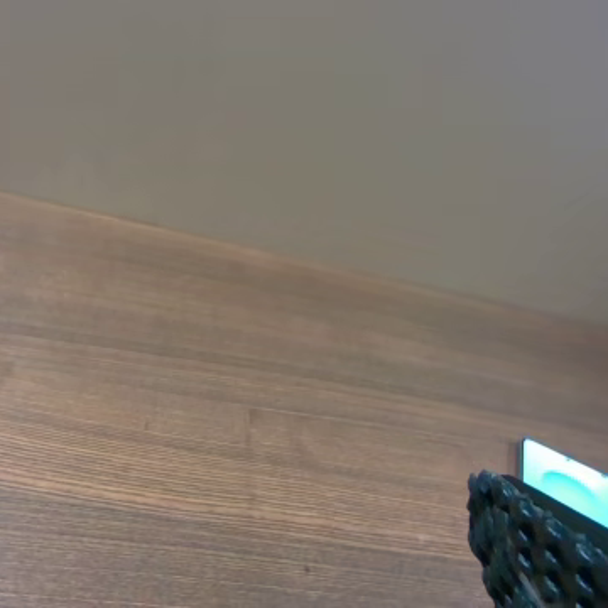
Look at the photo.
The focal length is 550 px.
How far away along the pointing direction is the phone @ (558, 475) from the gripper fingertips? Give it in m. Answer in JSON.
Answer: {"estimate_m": 0.233}
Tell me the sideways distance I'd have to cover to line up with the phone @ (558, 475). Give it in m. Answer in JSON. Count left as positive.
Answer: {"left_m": -0.244}
